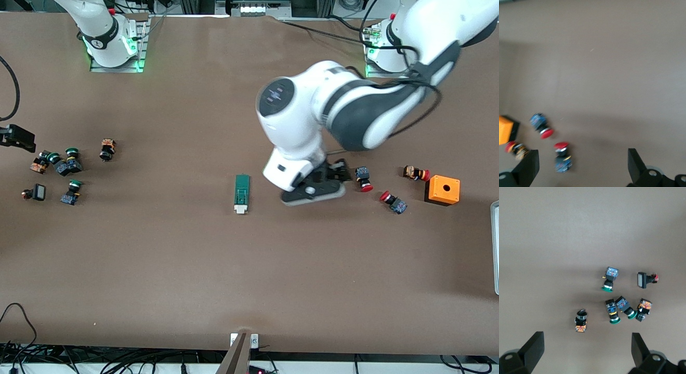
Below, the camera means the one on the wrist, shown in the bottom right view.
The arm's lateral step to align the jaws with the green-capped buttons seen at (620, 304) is 8.2 centimeters to the right.
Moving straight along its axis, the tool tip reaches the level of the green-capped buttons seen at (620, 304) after 33.1 centimeters.
